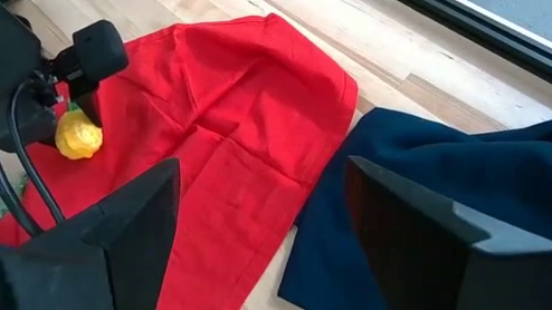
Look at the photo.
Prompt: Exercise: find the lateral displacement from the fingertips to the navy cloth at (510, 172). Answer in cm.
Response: 22 cm to the right

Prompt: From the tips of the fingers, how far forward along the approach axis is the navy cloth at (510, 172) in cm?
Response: 17 cm

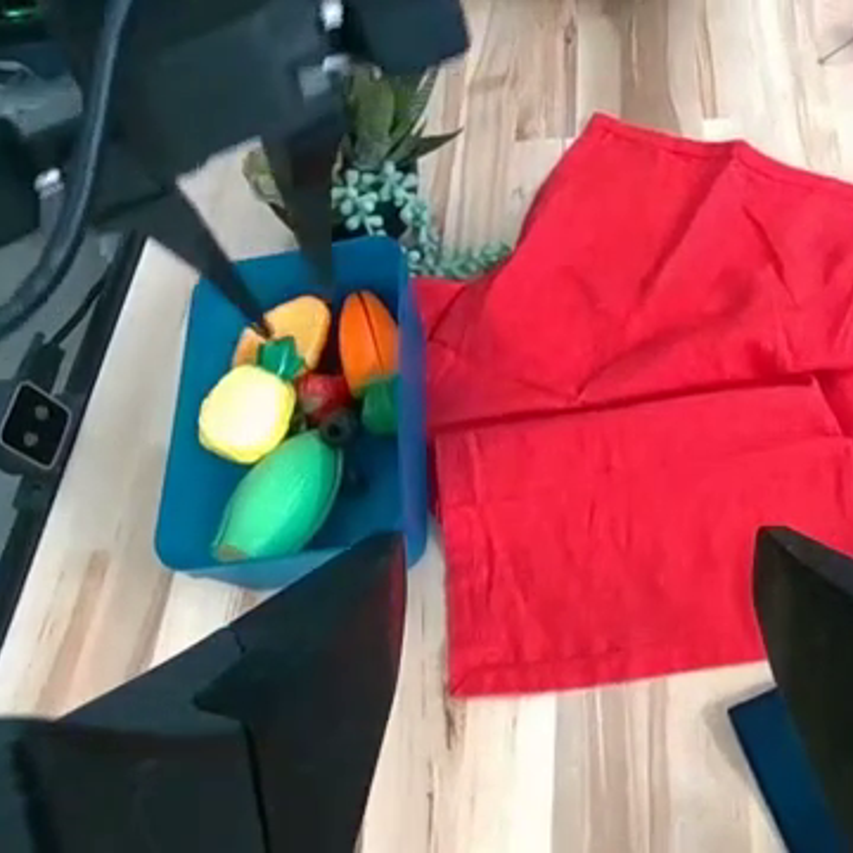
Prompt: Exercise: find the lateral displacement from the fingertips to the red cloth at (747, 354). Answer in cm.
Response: 12 cm to the right

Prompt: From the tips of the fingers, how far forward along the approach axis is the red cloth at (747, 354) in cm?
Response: 32 cm

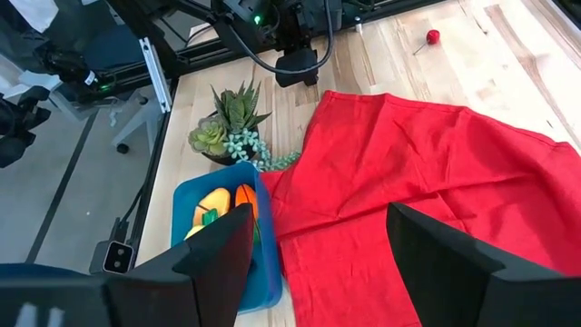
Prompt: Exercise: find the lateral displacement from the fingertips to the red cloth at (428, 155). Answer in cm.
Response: 17 cm to the right

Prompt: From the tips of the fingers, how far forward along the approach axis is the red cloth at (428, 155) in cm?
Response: 29 cm

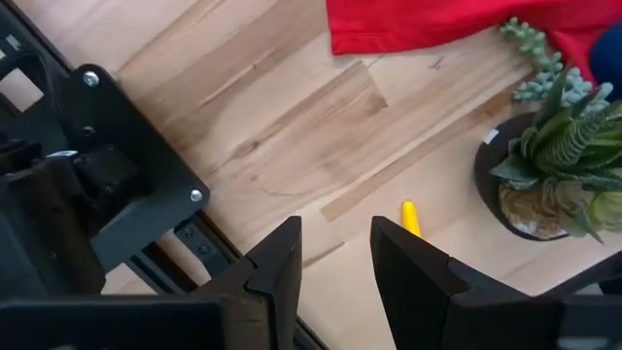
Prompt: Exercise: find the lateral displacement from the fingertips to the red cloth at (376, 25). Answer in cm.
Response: 4 cm to the right

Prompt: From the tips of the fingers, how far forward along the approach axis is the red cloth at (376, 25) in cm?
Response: 16 cm

